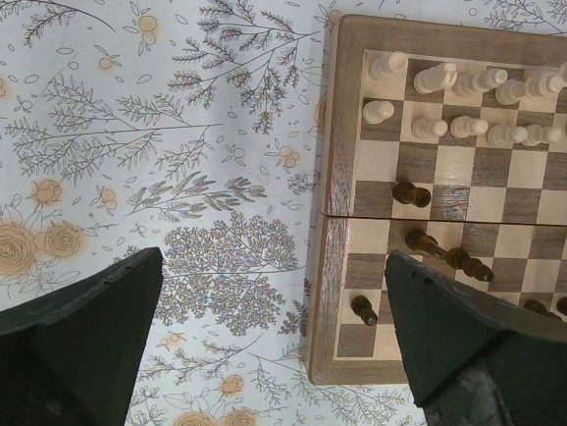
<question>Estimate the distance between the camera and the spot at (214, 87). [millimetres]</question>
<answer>Around 287 millimeters.</answer>
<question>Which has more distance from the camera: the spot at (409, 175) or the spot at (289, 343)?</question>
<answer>The spot at (289, 343).</answer>
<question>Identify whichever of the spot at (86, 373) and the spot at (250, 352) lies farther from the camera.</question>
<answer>The spot at (250, 352).</answer>
